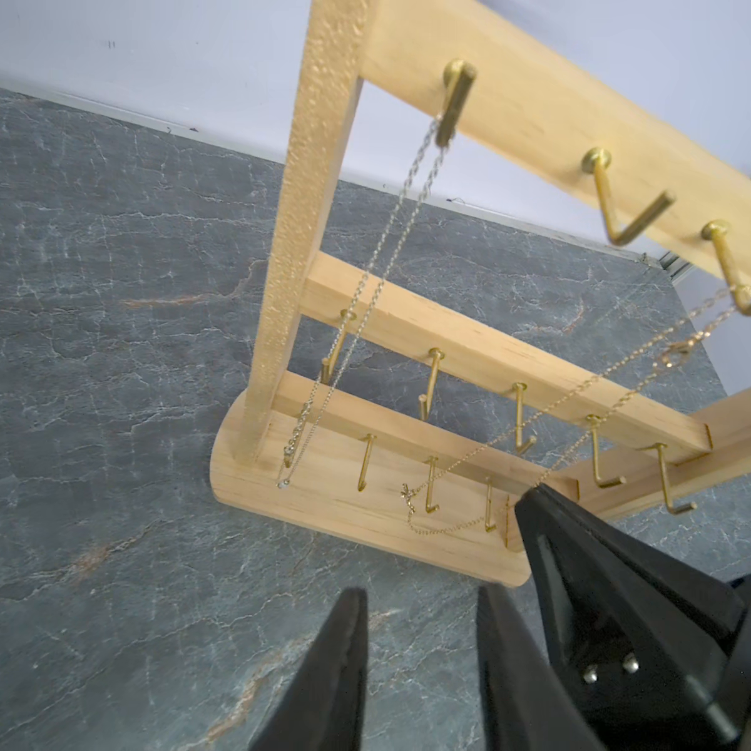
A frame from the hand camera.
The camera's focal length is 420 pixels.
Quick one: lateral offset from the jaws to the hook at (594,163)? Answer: right: 0.046 m
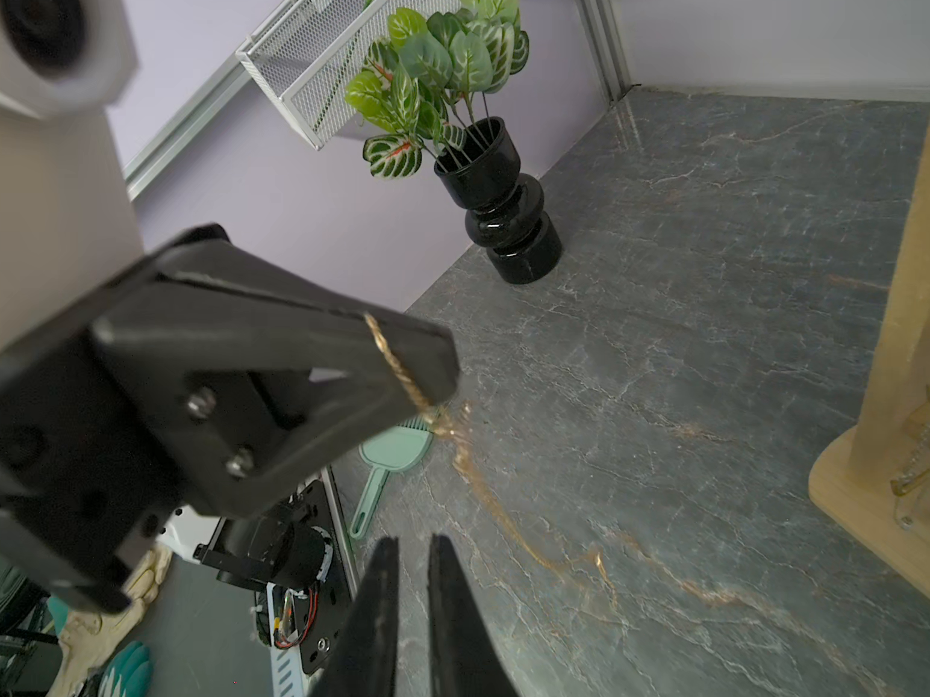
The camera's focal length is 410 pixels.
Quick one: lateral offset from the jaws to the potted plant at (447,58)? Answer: right: 0.035 m
